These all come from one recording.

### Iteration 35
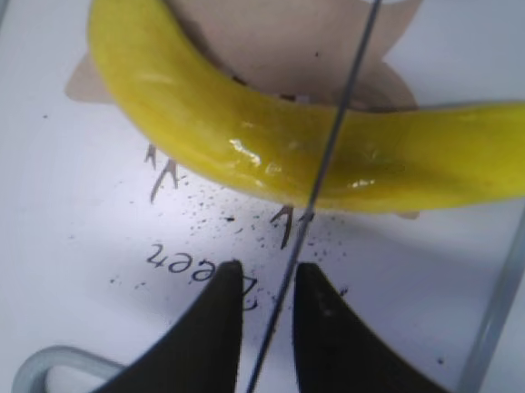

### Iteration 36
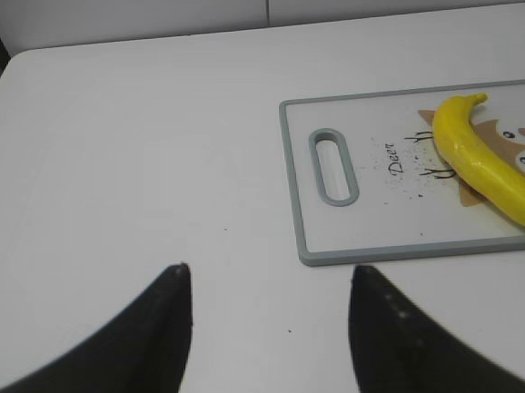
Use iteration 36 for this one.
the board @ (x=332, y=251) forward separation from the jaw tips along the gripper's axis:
10 inches.
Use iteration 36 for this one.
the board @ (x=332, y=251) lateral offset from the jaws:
Right: 2 inches.
